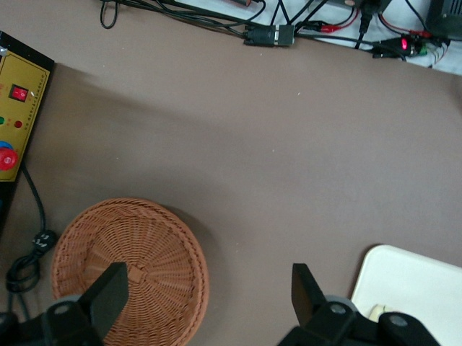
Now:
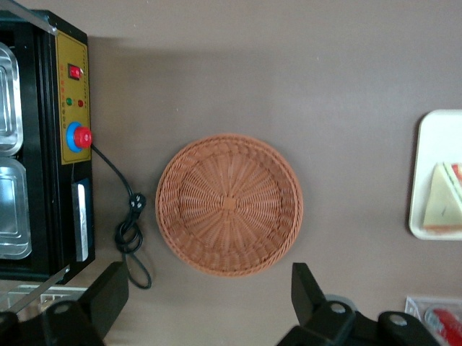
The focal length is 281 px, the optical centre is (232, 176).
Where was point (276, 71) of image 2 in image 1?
[227, 150]
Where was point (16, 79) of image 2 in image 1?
out of view
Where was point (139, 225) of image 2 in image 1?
[41, 264]
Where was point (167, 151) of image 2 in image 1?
[95, 196]
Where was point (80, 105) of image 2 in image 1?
[17, 126]
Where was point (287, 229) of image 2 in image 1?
[187, 325]
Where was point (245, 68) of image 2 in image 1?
[197, 138]
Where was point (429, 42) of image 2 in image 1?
[394, 170]
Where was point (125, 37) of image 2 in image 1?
[91, 74]
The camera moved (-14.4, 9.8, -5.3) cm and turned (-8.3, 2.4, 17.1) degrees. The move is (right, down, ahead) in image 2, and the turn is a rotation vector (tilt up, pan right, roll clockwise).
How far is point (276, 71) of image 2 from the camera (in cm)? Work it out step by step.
Same point in image 1: (227, 150)
Lens distortion: small
Without the rotation = (227, 150) rotated by (8.3, -2.4, -17.1) degrees = (201, 113)
Parallax in x = 201 - 276 = -75 px
Pixels from centre = 201 - 232 = -31 px
Depth = (focal length · move right - pixels from centre · move ahead) / parallax = (281 · (-14.4) - (-31) · (-5.3)) / (-75) = (-4046.4 - 164.3) / (-75) = -4210.7 / (-75) = 56.1 cm
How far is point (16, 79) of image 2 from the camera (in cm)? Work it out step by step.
Same point in image 1: out of view, so can't triangulate
Estimated depth ≈ 45.1 cm
